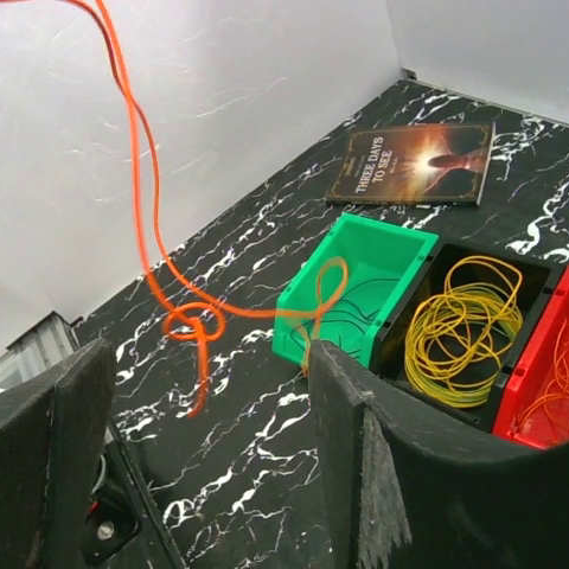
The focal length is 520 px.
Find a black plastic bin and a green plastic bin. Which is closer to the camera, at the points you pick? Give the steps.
Black plastic bin: pixel (543, 273), depth ≈ 47.4 cm
Green plastic bin: pixel (383, 249), depth ≈ 60.2 cm
Depths: 47.4 < 60.2
Answer: black plastic bin
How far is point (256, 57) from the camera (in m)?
0.779
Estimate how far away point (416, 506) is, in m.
0.062
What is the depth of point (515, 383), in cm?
41.0
